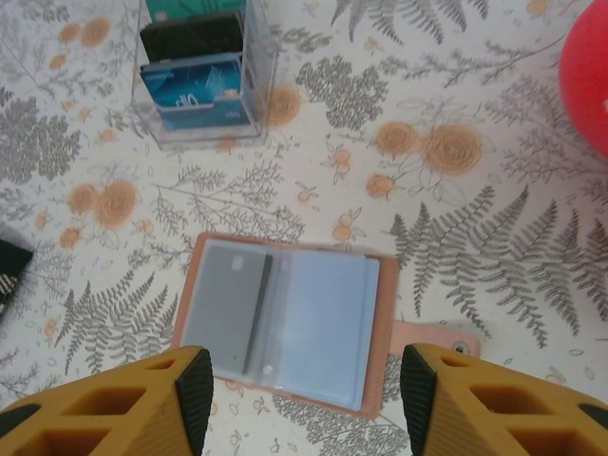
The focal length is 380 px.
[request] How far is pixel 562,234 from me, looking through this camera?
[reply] Around 23.3 centimetres.
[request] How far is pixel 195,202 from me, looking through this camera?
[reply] Around 31.9 centimetres.
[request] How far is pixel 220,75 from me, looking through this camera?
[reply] Around 28.9 centimetres.
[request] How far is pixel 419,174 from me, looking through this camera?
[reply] Around 27.0 centimetres.
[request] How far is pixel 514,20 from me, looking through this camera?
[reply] Around 28.0 centimetres.
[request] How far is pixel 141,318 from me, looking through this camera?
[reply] Around 30.4 centimetres.
